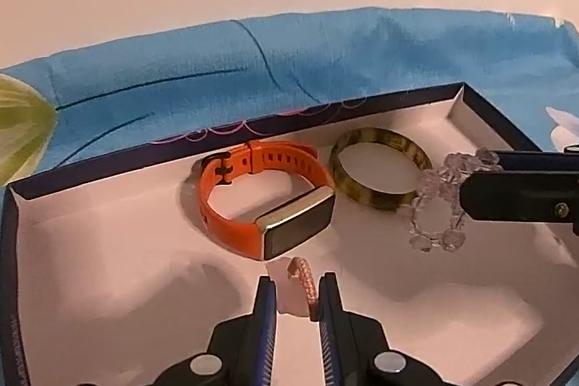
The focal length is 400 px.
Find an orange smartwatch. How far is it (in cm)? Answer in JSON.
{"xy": [277, 231], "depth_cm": 17.0}
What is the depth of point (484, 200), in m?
0.133
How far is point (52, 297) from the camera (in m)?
0.152
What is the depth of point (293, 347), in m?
0.153
